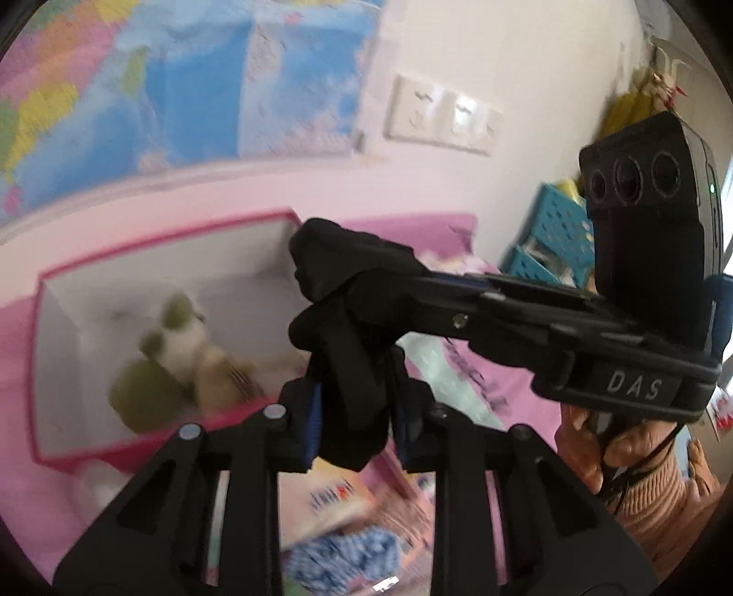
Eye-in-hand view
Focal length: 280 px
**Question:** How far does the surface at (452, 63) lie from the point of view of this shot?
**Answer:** 10.7 inches.

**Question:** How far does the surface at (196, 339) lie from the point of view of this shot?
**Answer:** 8.1 inches.

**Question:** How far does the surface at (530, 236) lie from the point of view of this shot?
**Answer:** 29.0 inches.

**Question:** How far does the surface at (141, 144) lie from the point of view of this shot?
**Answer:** 7.0 inches.

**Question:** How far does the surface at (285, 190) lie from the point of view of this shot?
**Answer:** 12.1 inches.

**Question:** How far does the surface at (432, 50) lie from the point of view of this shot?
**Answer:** 9.8 inches.

